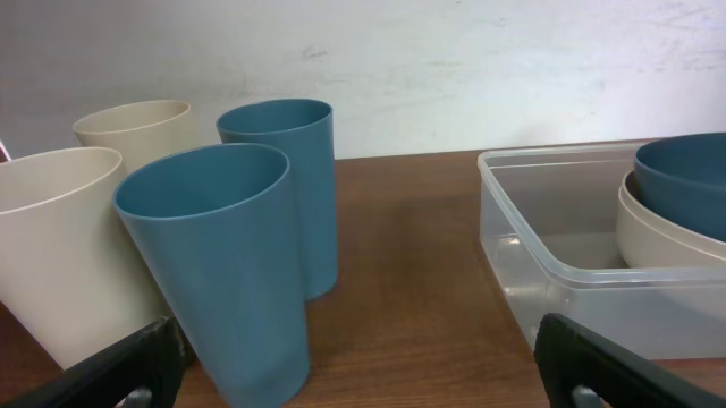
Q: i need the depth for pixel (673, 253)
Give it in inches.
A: Approximately 11.1 in.
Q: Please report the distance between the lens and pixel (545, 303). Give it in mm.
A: 245 mm or so.
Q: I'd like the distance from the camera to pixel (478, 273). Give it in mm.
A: I'd say 363 mm.
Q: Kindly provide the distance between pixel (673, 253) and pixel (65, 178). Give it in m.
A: 0.467 m or so.
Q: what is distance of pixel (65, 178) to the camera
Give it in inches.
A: Roughly 10.8 in from the viewpoint.
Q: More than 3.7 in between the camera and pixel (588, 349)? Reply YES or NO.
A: NO
